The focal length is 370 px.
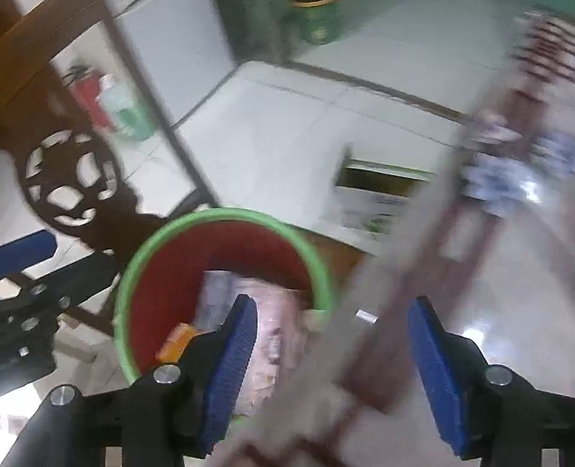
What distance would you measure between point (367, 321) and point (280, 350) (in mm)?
173

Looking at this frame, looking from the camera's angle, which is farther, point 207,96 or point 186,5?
point 207,96

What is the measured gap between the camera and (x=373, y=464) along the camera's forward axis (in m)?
0.200

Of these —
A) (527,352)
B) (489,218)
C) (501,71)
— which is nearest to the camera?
(527,352)

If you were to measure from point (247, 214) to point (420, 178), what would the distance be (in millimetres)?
738

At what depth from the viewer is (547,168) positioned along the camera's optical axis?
0.274m

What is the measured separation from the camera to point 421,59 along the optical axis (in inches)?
58.45

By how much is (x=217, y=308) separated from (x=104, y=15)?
44.0cm

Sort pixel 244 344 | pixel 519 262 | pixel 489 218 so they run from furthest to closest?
pixel 489 218 > pixel 519 262 > pixel 244 344

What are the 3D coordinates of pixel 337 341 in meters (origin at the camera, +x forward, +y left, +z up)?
(0.252, -0.034, -0.077)

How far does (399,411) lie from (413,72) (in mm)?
1559

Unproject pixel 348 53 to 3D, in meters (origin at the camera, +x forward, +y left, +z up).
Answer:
(1.601, -0.279, 0.865)

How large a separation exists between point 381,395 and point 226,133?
1.401m

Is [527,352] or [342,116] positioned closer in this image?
[527,352]

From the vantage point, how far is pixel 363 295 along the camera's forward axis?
0.885ft

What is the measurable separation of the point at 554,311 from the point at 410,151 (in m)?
1.100

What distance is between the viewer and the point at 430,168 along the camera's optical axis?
117.5 centimetres

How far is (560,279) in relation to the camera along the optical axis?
0.225 metres

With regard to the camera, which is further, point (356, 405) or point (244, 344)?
point (356, 405)

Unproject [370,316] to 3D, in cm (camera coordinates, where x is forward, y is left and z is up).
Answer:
(25.3, -5.8, -6.0)

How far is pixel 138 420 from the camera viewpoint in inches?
2.64

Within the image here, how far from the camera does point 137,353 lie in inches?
14.87

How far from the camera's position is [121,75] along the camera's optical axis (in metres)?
1.368
